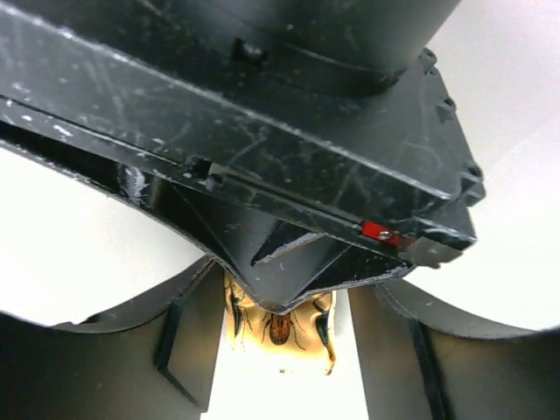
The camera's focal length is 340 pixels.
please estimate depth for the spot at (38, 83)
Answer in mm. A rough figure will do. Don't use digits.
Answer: Forty-four millimetres.
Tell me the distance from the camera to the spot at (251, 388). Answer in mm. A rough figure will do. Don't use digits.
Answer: One hundred seventy-five millimetres.
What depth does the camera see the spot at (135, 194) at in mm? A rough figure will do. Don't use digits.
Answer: Seventy-three millimetres.
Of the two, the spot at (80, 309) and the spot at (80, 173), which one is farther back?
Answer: The spot at (80, 309).
